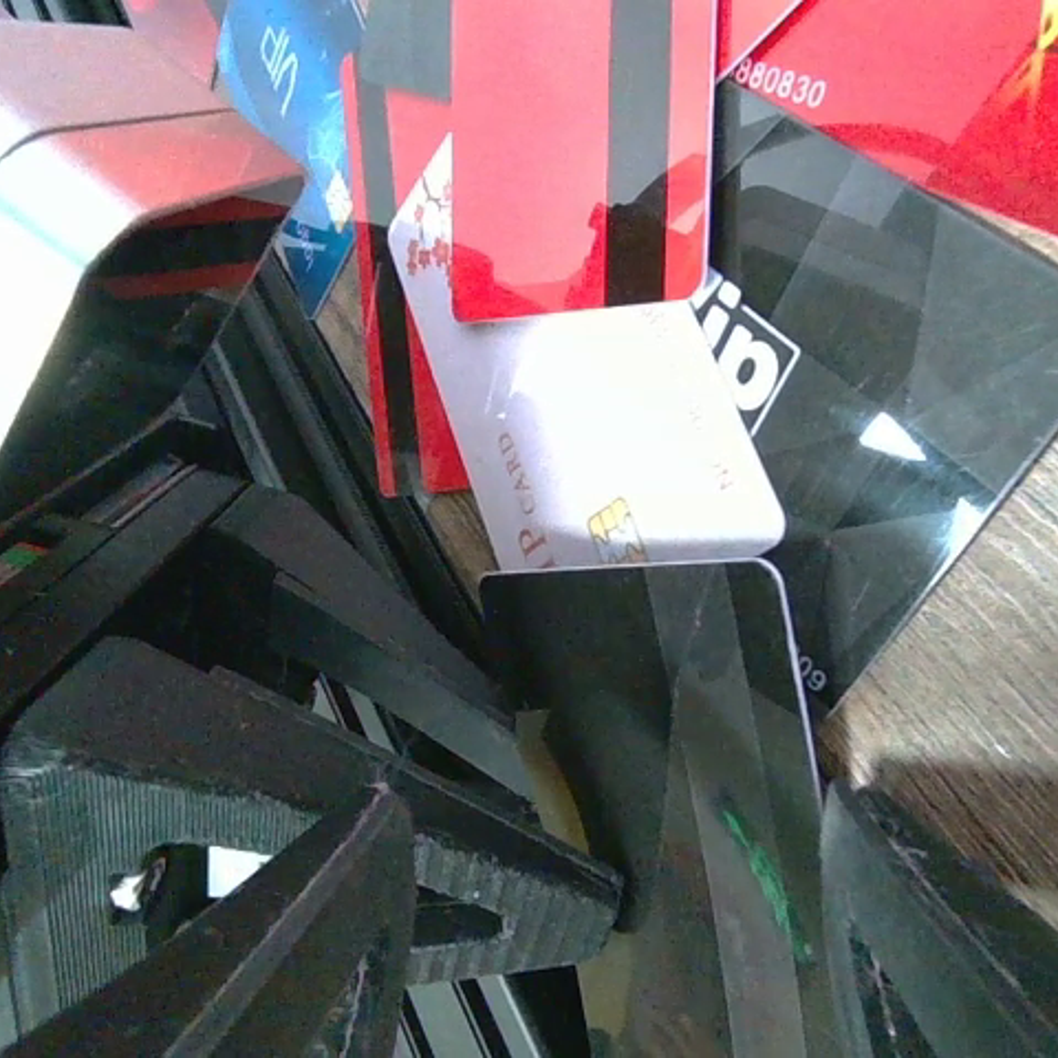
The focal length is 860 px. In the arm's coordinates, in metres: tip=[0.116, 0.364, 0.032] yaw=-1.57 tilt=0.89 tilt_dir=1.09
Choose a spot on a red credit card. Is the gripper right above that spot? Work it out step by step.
Red credit card: pixel (580, 120)
Going straight down, the gripper lands at: (721, 799)
Error right in the picture: about -0.023 m
Error up in the picture: about 0.087 m
Picture right, in the arm's axes = (cos(yaw), sin(yaw)) = (cos(-1.57), sin(-1.57)) = (0.001, -1.000)
Picture up, in the arm's axes = (-sin(yaw), cos(yaw)) = (1.000, 0.001)
Move = error right * picture right + error up * picture up = -0.023 * (0.001, -1.000) + 0.087 * (1.000, 0.001) = (0.087, 0.023) m
New position = tip + move = (0.116, 0.364) + (0.087, 0.023) = (0.203, 0.387) m
Distance to move = sqrt(0.087^2 + 0.023^2) = 0.090 m
Lined up (within 0.02 m)? 0.090 >= 0.02, so no
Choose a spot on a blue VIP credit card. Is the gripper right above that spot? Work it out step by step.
Blue VIP credit card: pixel (283, 49)
Going straight down, the gripper lands at: (721, 799)
Error right in the picture: about -0.122 m
Error up in the picture: about 0.131 m
Picture right, in the arm's axes = (cos(yaw), sin(yaw)) = (cos(-1.57), sin(-1.57)) = (0.001, -1.000)
Picture up, in the arm's axes = (-sin(yaw), cos(yaw)) = (1.000, 0.001)
Move = error right * picture right + error up * picture up = -0.122 * (0.001, -1.000) + 0.131 * (1.000, 0.001) = (0.131, 0.122) m
New position = tip + move = (0.116, 0.364) + (0.131, 0.122) = (0.247, 0.486) m
Distance to move = sqrt(0.131^2 + 0.122^2) = 0.179 m
Lined up (within 0.02 m)? 0.179 >= 0.02, so no
